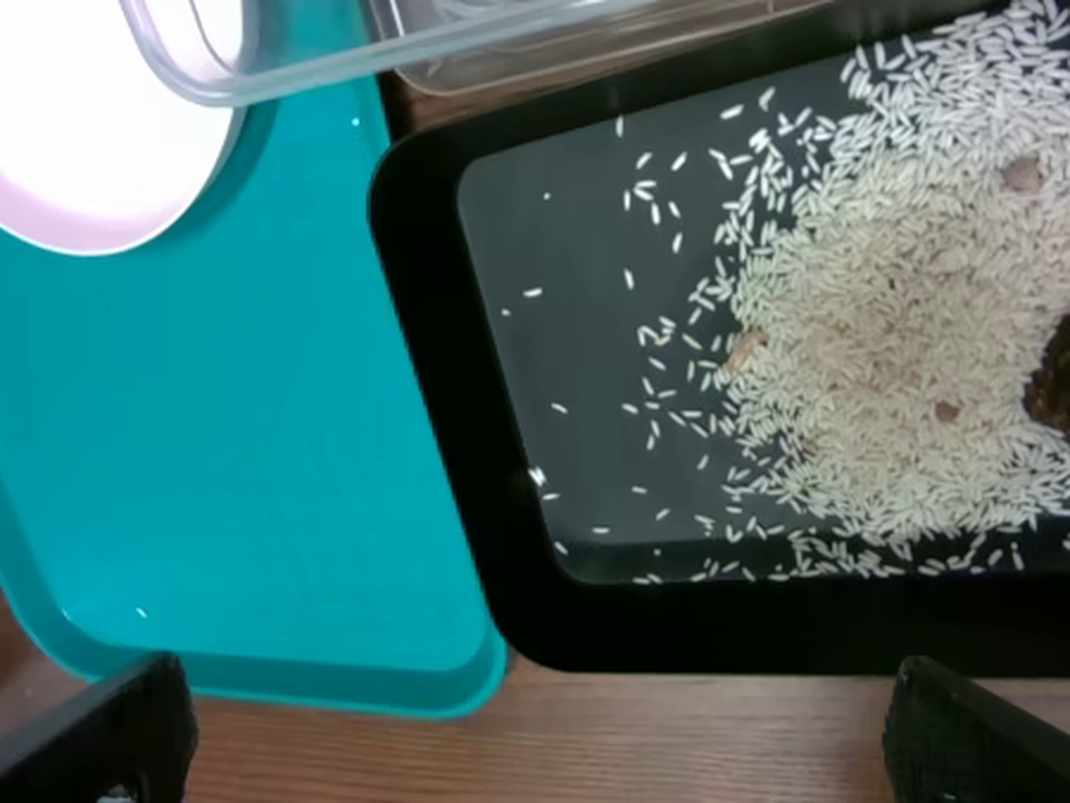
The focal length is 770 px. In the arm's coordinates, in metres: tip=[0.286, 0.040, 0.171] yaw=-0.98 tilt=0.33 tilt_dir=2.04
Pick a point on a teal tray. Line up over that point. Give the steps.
Teal tray: pixel (165, 386)
Going straight down, the gripper lands at: (715, 326)
Gap right in the image ≈ -0.239 m
Gap up in the image ≈ -0.051 m
Image right, in the arm's axes = (cos(yaw), sin(yaw)) = (cos(-0.98), sin(-0.98)) = (0.557, -0.830)
Image up, in the arm's axes = (-sin(yaw), cos(yaw)) = (0.830, 0.557)
Move = gap right × image right + gap up × image up = -0.239 × (0.557, -0.830) + (-0.051) × (0.830, 0.557) = (-0.175, 0.170) m
Target = tip + move = (0.286, 0.040) + (-0.175, 0.170) = (0.111, 0.210) m
Distance to move = √((-0.175)² + 0.170²) = 0.244 m
Already lined up (within 0.02 m)? 0.244 ≥ 0.02, so no
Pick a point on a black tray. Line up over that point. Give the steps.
Black tray: pixel (498, 207)
Going straight down, the gripper lands at: (715, 326)
Gap right in the image ≈ -0.075 m
Gap up in the image ≈ 0.034 m
Image right, in the arm's axes = (cos(yaw), sin(yaw)) = (cos(-0.98), sin(-0.98)) = (0.557, -0.830)
Image up, in the arm's axes = (-sin(yaw), cos(yaw)) = (0.830, 0.557)
Move = gap right × image right + gap up × image up = -0.075 × (0.557, -0.830) + 0.034 × (0.830, 0.557) = (-0.014, 0.081) m
Target = tip + move = (0.286, 0.040) + (-0.014, 0.081) = (0.272, 0.121) m
Distance to move = √((-0.014)² + 0.081²) = 0.082 m
Already lined up (within 0.02 m)? 0.082 ≥ 0.02, so no
